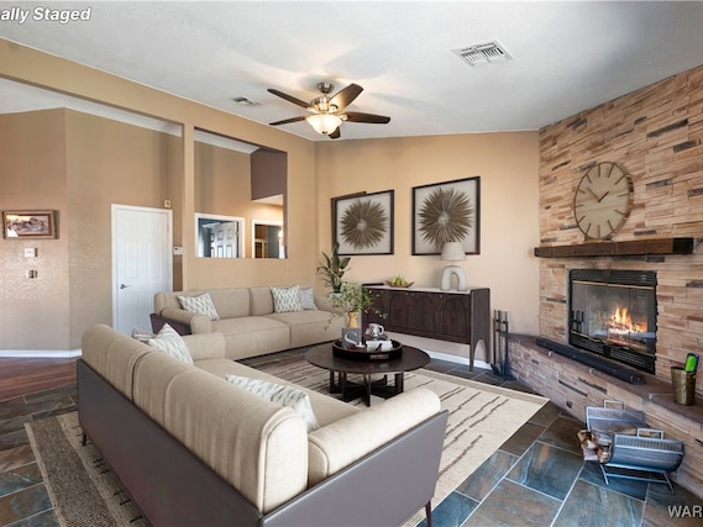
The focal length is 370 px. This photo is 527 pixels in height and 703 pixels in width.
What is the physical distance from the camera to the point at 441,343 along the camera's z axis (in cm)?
497

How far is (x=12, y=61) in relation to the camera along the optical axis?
3.32 metres

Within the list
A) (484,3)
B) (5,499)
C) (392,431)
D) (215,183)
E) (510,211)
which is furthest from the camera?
(215,183)

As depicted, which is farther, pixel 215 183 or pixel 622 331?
pixel 215 183

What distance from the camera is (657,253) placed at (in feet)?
8.78

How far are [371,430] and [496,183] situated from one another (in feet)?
13.0

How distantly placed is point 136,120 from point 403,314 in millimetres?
4680

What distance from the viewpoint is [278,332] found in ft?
15.7

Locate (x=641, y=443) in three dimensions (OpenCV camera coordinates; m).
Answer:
(1.70, 1.06, 2.24)

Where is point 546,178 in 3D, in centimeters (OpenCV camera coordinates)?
(214, -94, 417)

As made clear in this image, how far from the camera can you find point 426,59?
3.15 metres

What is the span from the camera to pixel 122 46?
3.30 m

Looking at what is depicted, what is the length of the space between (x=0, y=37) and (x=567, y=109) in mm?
5279

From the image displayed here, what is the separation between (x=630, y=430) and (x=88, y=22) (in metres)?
4.94

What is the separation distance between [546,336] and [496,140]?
237 cm

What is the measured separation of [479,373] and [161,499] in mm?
3614

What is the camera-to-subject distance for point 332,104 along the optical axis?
351 centimetres

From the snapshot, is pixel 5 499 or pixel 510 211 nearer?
pixel 5 499

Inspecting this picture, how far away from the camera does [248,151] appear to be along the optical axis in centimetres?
679

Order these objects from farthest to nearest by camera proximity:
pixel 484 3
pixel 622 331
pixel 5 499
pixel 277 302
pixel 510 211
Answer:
1. pixel 277 302
2. pixel 510 211
3. pixel 622 331
4. pixel 484 3
5. pixel 5 499

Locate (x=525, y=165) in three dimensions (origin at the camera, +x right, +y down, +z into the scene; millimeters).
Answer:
(2024, -1136, 4408)

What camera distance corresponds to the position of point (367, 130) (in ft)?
17.0

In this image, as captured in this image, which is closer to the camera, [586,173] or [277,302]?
[586,173]
